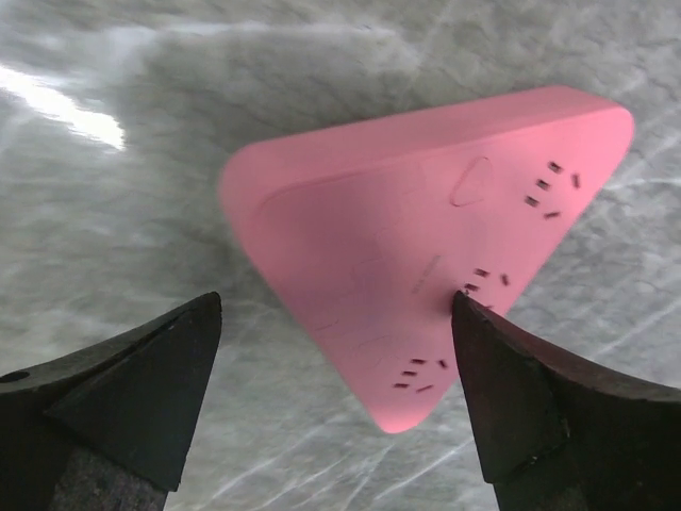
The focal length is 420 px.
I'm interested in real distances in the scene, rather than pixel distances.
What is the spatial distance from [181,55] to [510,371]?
0.13 m

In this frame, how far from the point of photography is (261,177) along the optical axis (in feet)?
0.33

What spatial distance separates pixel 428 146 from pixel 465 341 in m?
0.06

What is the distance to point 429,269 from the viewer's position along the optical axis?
5.28 inches

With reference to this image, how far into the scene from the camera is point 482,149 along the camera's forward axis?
0.383 feet

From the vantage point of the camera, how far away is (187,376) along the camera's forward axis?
121 mm

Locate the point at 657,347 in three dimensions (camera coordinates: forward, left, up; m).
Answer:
(0.253, -0.189, -0.058)

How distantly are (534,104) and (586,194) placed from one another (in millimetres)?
39

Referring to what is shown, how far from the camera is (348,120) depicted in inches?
5.73

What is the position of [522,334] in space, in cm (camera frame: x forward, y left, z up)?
(10.5, -4.4, -2.0)

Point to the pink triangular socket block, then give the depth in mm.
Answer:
[426, 266], 132 mm

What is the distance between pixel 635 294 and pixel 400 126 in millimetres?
186

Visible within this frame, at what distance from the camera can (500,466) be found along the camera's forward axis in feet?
0.33

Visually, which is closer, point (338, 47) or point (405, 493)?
point (338, 47)

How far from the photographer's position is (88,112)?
0.12 metres

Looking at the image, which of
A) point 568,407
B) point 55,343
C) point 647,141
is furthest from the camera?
point 647,141

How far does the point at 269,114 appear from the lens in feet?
0.45

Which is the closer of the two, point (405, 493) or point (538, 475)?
point (538, 475)
